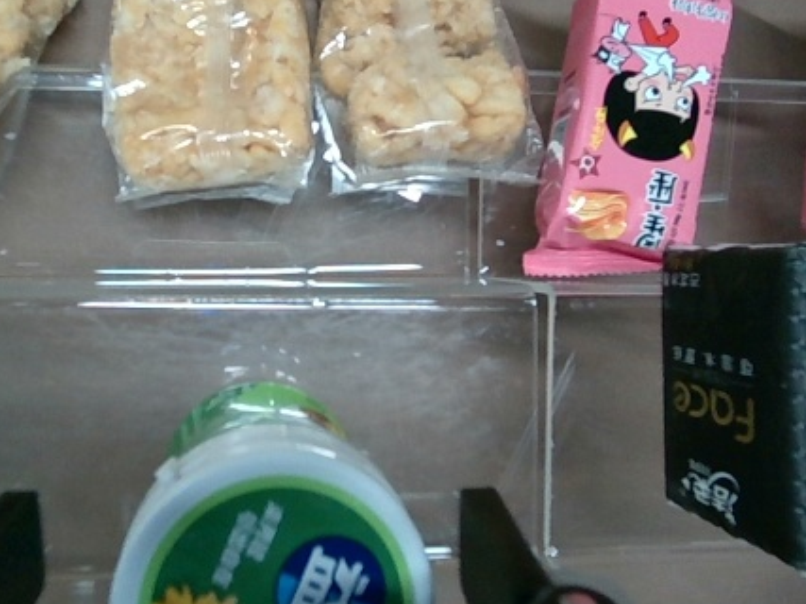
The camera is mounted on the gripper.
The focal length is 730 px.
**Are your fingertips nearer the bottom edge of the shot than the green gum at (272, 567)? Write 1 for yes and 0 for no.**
0

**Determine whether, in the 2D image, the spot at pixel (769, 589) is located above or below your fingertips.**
below

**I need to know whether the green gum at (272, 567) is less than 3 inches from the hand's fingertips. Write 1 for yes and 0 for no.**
1

